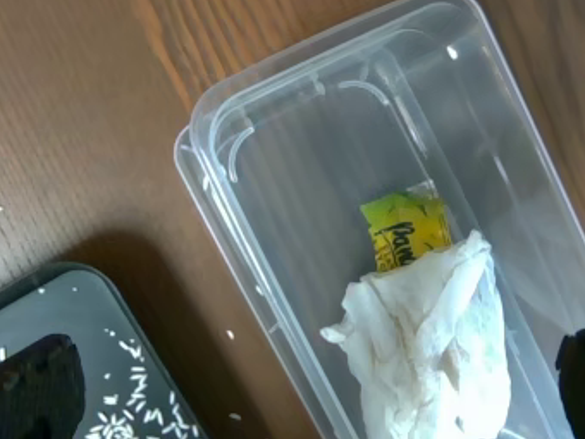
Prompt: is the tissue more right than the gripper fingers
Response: yes

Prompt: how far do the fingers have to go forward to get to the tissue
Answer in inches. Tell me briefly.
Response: The tissue: 6.1 inches.

